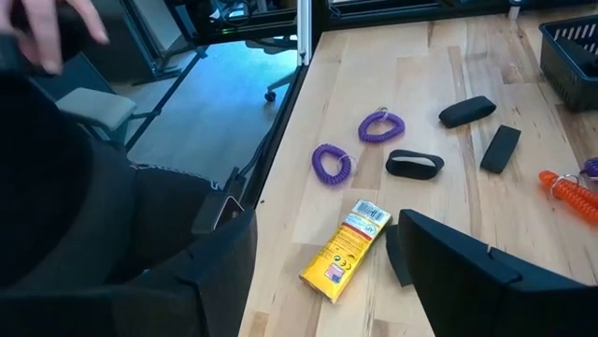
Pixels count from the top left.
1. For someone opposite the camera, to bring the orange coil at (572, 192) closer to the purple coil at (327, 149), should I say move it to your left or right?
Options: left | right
right
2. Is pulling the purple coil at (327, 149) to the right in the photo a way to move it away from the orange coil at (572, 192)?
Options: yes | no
no
